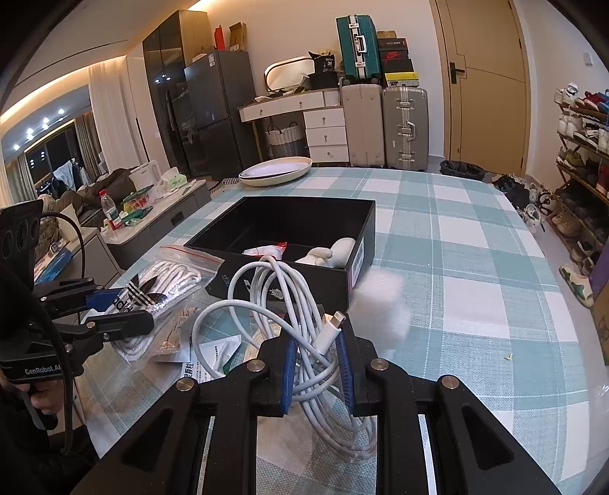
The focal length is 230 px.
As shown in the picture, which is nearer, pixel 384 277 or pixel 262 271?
pixel 262 271

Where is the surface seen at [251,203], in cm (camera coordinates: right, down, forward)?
(-8.6, -8.1, 29.8)

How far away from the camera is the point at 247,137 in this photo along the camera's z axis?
6.672 feet

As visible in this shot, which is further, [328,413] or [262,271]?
[262,271]

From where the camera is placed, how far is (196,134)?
2.111 m

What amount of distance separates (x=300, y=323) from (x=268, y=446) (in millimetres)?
108

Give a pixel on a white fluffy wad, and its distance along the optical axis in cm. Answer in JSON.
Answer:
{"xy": [381, 301], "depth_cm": 22.6}

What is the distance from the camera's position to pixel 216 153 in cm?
212.5

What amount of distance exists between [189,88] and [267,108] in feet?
3.301

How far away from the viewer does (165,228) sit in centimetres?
87.9

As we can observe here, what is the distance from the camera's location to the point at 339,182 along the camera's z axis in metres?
0.493

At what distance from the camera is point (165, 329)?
0.503 ft

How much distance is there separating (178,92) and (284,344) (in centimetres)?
302.5

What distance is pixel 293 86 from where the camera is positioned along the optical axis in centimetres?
158.3

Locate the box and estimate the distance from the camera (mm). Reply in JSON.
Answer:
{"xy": [297, 213], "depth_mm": 282}

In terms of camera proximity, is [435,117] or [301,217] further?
[435,117]

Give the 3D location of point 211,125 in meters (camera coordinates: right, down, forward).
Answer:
(-1.069, -1.411, 1.907)

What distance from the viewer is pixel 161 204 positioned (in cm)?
92.7

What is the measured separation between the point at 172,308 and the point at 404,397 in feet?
0.532
